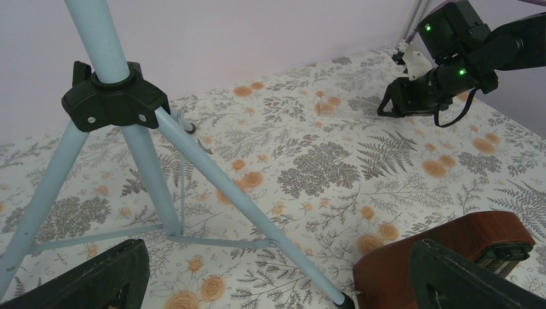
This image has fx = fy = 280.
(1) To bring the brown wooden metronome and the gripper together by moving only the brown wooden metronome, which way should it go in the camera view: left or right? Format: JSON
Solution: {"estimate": "left"}
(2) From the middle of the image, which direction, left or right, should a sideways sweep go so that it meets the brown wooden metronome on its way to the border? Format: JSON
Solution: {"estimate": "right"}
